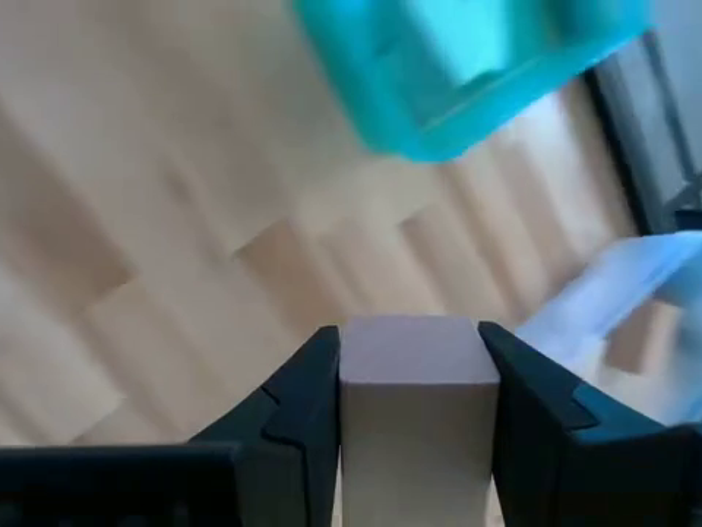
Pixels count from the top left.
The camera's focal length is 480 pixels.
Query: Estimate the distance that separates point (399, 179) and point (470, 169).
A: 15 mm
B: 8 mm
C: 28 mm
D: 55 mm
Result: D
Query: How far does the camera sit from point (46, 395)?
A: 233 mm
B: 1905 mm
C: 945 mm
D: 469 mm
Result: A
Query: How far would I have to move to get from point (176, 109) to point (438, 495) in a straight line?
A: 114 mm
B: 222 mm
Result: B
